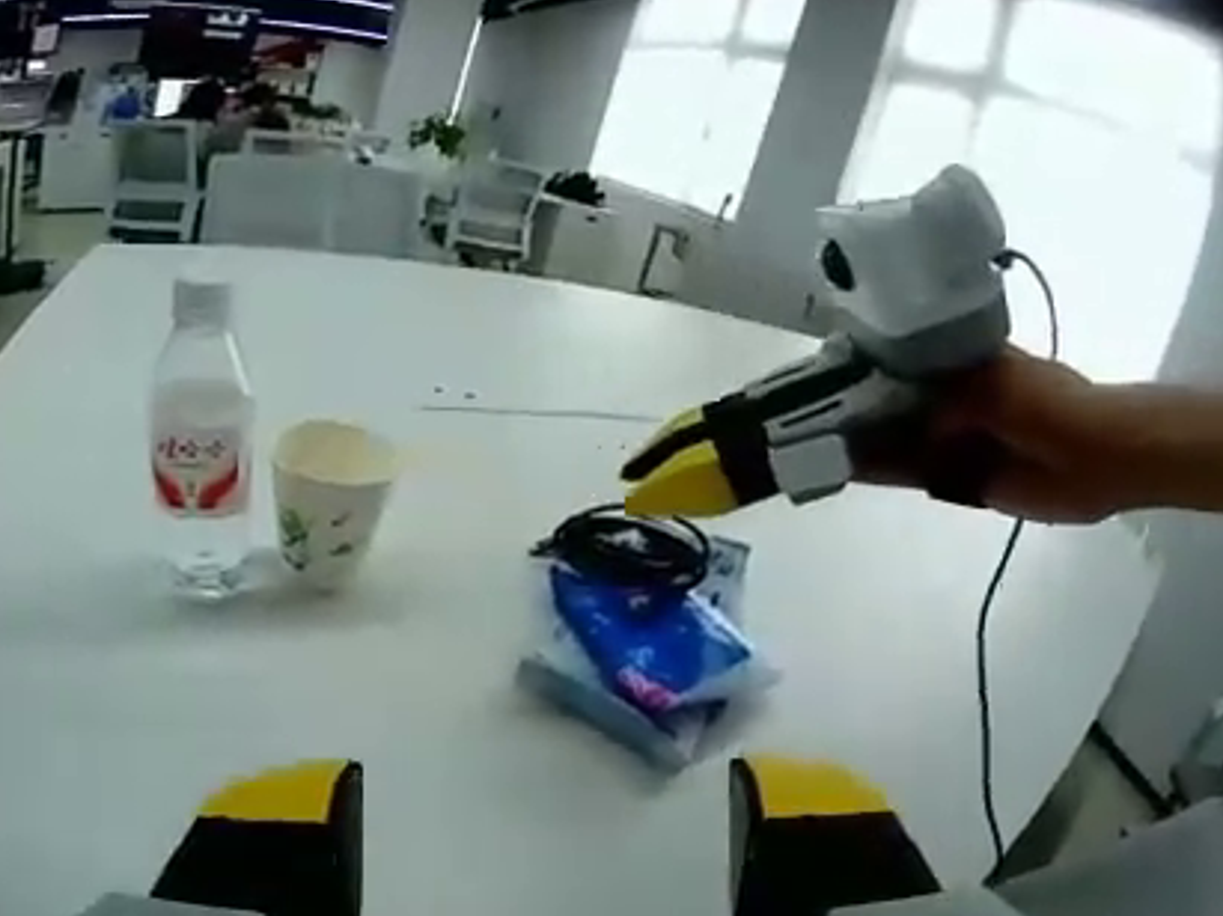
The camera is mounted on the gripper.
A ruler laid along the paper cup seen at 340,483 would read about 89mm.
